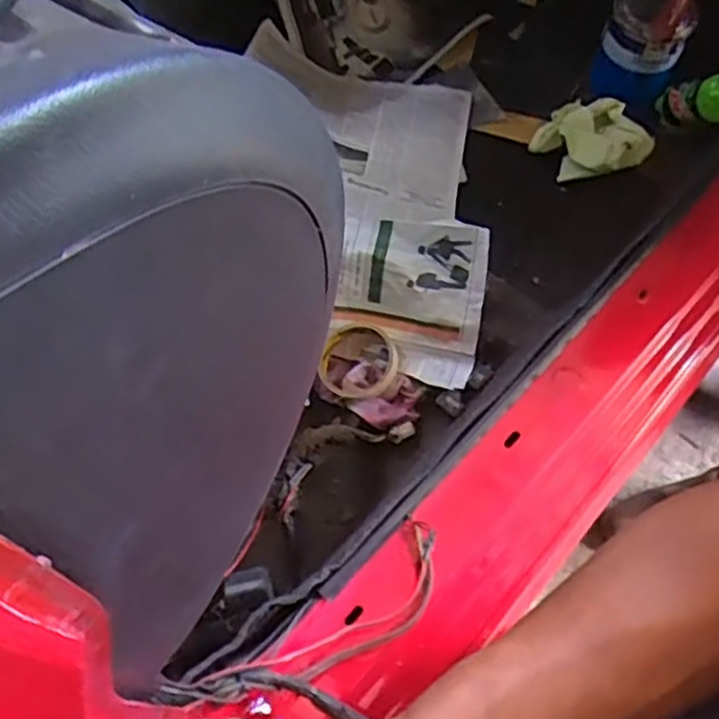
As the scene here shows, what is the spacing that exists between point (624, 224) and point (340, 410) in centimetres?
43.5

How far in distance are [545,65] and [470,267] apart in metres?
0.463

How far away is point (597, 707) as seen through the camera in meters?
0.286

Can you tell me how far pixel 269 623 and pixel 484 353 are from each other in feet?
1.160

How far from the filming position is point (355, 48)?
1130 millimetres

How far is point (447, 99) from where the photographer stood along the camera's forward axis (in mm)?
1061

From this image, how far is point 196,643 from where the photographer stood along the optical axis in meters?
0.696

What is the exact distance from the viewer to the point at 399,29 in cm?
115.6

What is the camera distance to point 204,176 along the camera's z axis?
190 mm

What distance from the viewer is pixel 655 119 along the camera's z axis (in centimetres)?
104.1

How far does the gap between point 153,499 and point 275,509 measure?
1.557 ft

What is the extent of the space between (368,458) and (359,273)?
0.209 m

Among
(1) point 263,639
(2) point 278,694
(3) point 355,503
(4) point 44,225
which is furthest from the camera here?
(3) point 355,503

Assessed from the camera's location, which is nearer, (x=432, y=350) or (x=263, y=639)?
(x=263, y=639)

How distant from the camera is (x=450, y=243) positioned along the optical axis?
815mm

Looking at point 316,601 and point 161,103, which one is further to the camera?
point 316,601

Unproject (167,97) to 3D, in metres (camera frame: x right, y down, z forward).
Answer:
(-0.045, -0.061, 0.173)

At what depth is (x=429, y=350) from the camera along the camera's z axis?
2.699ft

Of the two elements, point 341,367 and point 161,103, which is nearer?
point 161,103

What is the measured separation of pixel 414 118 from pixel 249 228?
2.831ft

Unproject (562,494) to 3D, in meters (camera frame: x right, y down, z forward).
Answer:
(0.197, 0.131, 0.718)

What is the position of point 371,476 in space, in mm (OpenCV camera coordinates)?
(13, 125, 788)

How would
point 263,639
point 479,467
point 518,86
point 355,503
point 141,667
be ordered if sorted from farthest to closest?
point 518,86
point 355,503
point 479,467
point 263,639
point 141,667
